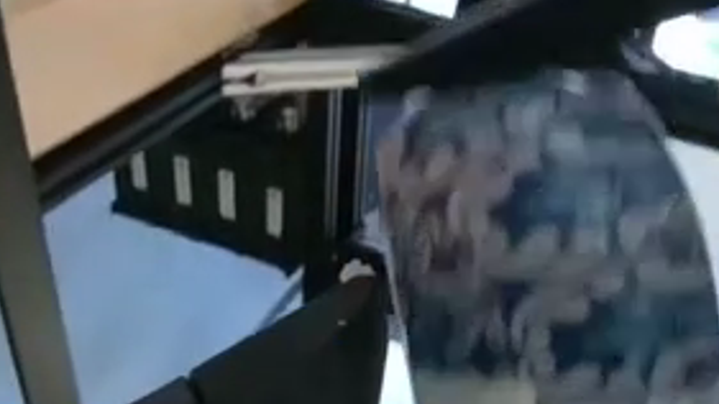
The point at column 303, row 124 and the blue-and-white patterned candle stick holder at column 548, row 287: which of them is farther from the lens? The point at column 303, row 124
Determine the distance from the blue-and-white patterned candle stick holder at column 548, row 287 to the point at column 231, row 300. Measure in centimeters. 247.2 cm
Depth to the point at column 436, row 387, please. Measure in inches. 4.0 in
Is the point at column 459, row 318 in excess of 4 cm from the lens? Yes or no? Yes
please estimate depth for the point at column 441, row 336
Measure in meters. 0.100 m
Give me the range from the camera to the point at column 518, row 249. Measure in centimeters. 9.6 cm
